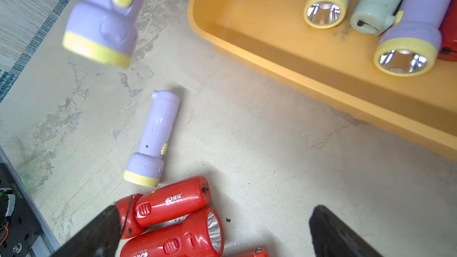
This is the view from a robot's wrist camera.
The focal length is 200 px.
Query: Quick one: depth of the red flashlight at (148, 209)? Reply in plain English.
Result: It's roughly 232 millimeters from the lens.
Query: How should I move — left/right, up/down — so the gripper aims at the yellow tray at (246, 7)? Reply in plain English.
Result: Adjust 45 millimeters to the right and 80 millimeters up.
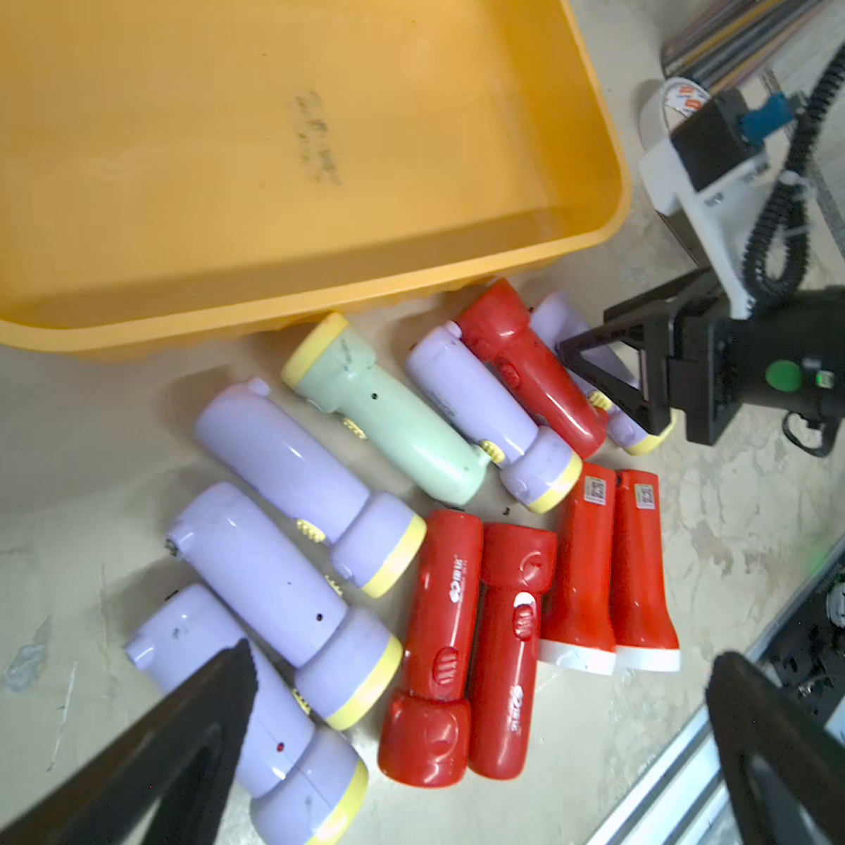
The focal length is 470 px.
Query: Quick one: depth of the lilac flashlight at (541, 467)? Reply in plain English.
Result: It's roughly 273 millimeters from the lens.
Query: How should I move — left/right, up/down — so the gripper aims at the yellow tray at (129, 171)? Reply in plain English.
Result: Adjust 189 millimeters to the left and 81 millimeters up.
